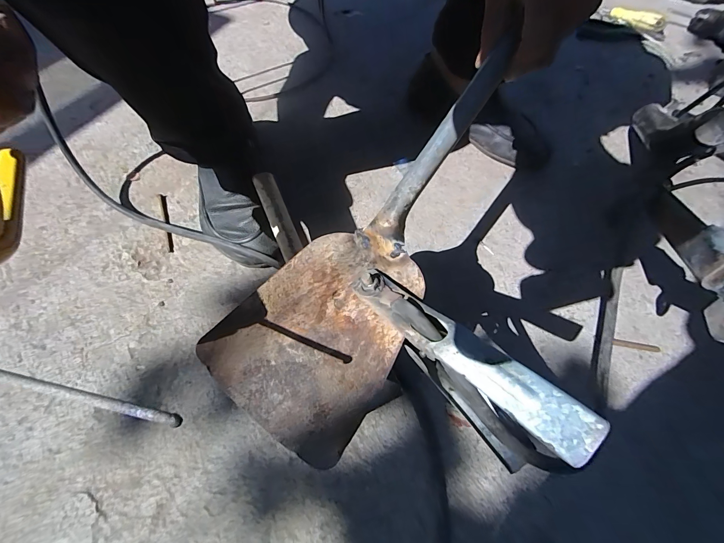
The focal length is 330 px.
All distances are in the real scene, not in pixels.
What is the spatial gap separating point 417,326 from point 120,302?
0.384 metres

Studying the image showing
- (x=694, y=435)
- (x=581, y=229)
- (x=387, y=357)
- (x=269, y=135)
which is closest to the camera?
(x=387, y=357)

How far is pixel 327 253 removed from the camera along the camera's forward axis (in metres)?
0.280

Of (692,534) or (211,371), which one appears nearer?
(211,371)

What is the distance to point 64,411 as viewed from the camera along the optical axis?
34.0cm

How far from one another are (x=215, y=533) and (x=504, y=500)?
0.927 feet

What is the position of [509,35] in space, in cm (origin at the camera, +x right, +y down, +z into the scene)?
(12.5, -20.1, 27.8)

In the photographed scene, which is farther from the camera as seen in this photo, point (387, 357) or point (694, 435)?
point (694, 435)

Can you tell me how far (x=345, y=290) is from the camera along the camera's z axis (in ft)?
0.838

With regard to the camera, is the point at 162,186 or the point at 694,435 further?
the point at 162,186

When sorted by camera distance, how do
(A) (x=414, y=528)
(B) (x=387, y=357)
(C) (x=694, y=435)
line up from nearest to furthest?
(B) (x=387, y=357) < (A) (x=414, y=528) < (C) (x=694, y=435)

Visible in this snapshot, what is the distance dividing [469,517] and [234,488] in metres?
0.232

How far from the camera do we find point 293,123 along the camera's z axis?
0.545 m

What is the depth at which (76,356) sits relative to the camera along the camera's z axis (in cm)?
36.6

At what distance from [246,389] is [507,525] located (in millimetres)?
294

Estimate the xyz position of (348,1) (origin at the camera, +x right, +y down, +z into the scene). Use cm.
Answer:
(-2.9, -59.0, 71.4)

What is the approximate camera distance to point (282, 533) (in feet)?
1.013

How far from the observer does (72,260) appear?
1.369 ft

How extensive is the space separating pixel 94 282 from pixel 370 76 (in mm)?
544

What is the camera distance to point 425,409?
0.358 m

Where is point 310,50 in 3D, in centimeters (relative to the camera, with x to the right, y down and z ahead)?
(-9.8, -42.3, 62.5)

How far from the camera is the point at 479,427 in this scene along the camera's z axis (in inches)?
8.79

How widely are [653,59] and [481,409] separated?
0.877 metres
